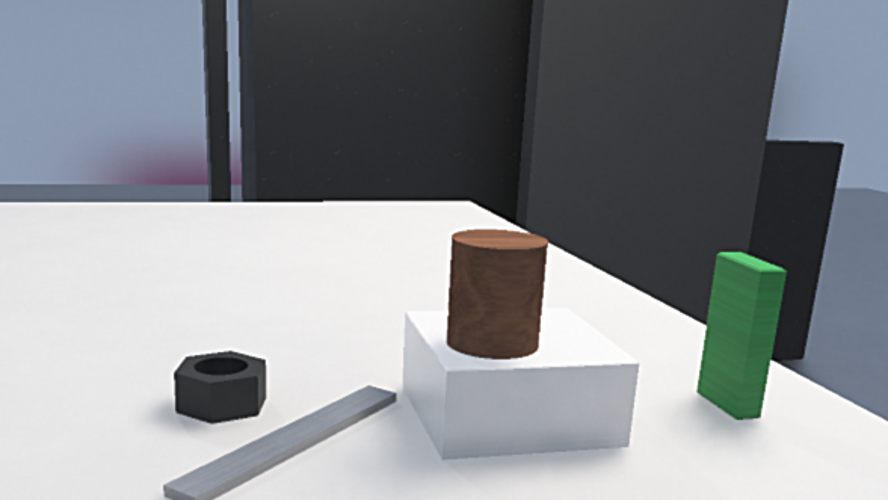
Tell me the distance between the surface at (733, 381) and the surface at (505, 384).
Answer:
0.112 meters
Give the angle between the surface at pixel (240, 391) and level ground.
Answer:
90 degrees
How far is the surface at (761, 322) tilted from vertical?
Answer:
0 degrees
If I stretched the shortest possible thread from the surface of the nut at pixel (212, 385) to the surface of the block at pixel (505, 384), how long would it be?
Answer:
0.058 meters
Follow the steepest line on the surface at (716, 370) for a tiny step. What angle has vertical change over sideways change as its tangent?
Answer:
90 degrees
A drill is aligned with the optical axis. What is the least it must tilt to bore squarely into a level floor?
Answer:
77 degrees
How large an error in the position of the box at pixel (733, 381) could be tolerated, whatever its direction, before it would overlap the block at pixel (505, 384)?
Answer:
0.056 meters
